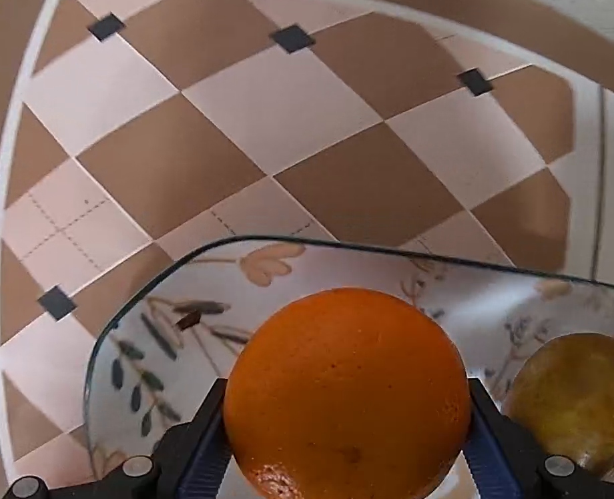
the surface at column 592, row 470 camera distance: 91 millimetres
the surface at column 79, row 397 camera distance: 152 millimetres
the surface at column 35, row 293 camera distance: 148 millimetres
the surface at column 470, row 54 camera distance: 165 millimetres
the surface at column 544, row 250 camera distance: 172 millimetres
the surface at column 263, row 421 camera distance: 90 millimetres
